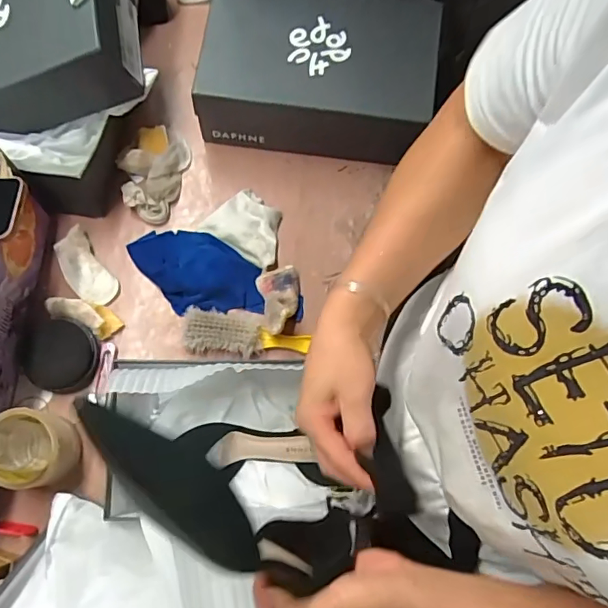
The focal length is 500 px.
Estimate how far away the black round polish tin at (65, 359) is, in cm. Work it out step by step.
Edge pixels: (58, 317), (58, 395)
Real span ≈ 10.0 cm
Span in pixels = 395 - 317 = 78 px
Depth = focal length * real span / span in pixels = 500 * 10.0 / 78 = 64.1 cm
